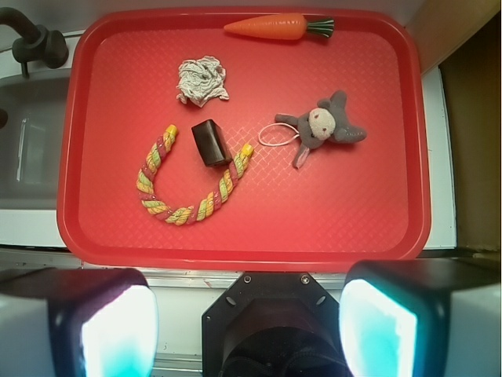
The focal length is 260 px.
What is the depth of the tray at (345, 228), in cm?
29.5
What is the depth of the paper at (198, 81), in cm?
29.2
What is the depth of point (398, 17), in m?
0.29
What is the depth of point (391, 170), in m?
0.29
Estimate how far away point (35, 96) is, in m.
0.31
